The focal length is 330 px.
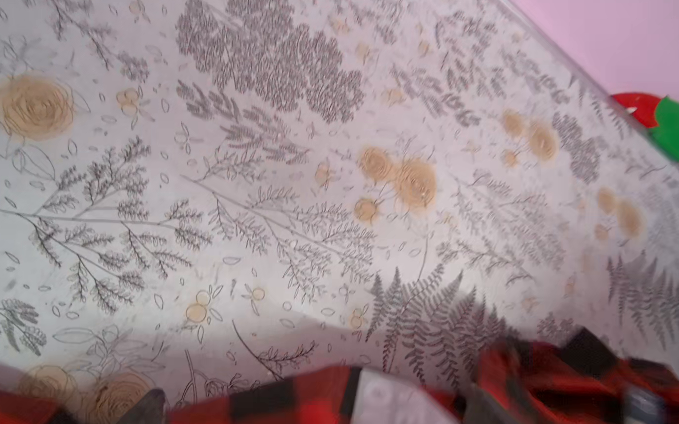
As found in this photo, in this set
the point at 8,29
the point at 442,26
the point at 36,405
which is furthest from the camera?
the point at 442,26

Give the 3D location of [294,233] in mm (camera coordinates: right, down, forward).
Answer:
(-35, 16, 246)

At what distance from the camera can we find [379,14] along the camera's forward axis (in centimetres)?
31.2

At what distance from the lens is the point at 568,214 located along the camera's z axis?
362mm

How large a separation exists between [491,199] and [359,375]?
0.202 metres

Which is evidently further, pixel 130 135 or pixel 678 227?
pixel 678 227

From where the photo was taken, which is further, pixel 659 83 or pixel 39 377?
pixel 659 83

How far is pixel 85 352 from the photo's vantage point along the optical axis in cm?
18.6

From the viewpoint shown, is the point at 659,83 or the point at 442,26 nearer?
the point at 442,26

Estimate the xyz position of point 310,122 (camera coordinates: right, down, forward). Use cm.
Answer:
(-2.5, -6.7, 26.6)

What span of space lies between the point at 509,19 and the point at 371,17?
0.176 meters

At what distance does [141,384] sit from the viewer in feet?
0.637

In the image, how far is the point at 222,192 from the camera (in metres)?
0.231

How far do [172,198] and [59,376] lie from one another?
0.114 m

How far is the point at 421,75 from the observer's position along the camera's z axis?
318 mm

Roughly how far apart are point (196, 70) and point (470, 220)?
26.0 cm

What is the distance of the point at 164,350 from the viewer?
202 mm

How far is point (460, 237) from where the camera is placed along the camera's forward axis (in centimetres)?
30.4

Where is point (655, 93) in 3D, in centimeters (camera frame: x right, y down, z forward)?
(37.7, -13.3, 42.2)

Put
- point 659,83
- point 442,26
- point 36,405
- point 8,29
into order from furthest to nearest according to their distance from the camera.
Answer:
point 659,83 → point 442,26 → point 8,29 → point 36,405

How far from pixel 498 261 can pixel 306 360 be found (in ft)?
0.646

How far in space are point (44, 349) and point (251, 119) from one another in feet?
0.610

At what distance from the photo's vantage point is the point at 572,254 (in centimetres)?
35.4
